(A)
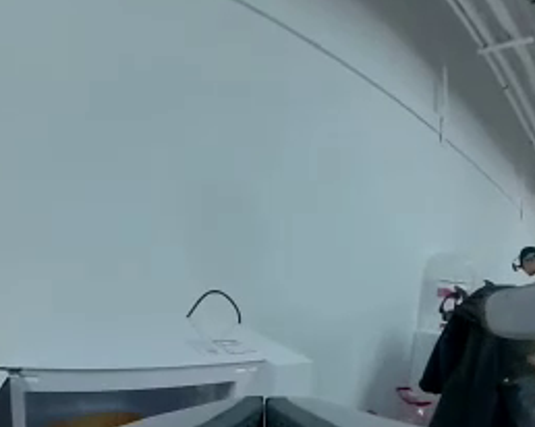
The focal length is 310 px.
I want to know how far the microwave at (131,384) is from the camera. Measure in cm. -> approx. 32.0 centimeters
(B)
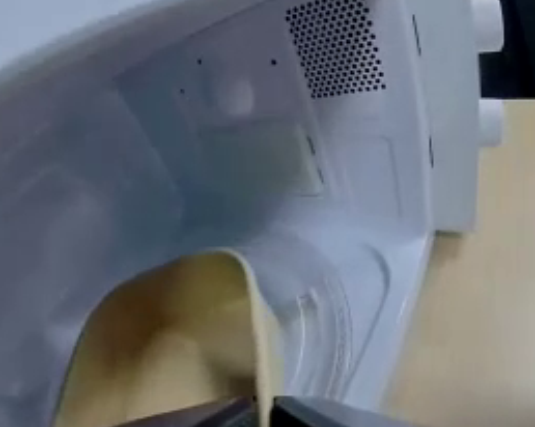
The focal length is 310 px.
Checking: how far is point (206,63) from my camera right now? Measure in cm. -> approx. 21.6 centimeters
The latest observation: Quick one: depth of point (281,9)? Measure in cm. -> approx. 16.5 centimeters
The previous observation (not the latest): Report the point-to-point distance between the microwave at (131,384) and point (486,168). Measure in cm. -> approx. 301.6 centimeters
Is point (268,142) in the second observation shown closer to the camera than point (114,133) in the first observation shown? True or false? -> true
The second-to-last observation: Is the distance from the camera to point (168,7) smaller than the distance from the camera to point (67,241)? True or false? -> false
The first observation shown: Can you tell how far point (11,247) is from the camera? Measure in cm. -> approx. 64.7 centimeters
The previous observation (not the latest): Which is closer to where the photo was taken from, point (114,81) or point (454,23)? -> point (114,81)
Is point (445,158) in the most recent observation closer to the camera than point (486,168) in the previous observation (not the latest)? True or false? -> true
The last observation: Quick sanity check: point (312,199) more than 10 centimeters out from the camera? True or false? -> true
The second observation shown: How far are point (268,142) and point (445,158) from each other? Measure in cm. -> approx. 12.9 centimeters
